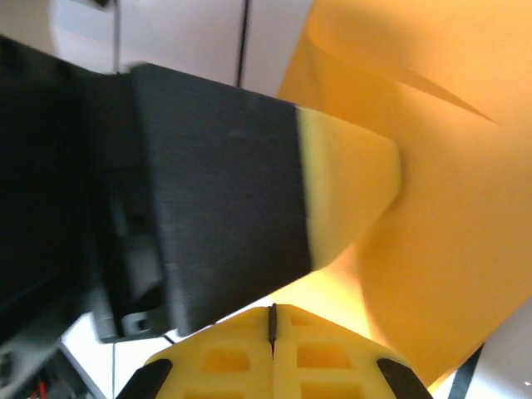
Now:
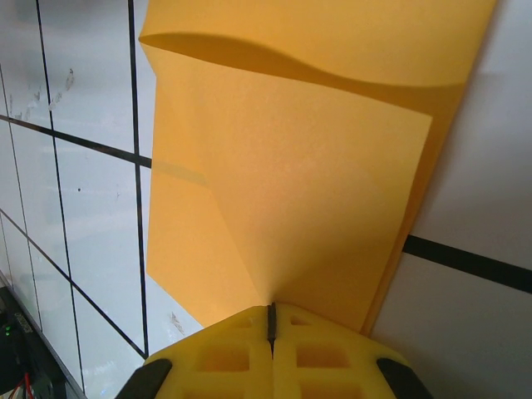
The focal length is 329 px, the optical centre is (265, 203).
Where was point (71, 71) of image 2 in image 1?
hidden
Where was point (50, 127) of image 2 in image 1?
hidden
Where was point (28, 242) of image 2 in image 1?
hidden
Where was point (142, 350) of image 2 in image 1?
hidden
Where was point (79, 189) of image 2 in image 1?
hidden
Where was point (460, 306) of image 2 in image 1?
out of view
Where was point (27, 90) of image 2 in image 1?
hidden
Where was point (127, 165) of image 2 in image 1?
hidden
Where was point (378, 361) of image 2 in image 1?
on the gripper
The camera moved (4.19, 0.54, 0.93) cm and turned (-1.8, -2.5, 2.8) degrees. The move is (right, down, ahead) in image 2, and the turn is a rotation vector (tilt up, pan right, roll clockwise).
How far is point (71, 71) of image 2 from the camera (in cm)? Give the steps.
Same point in image 1: hidden, so can't triangulate
Depth ≈ 16.2 cm
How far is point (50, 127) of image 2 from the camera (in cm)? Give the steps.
Same point in image 1: hidden, so can't triangulate
Depth ≈ 19.7 cm
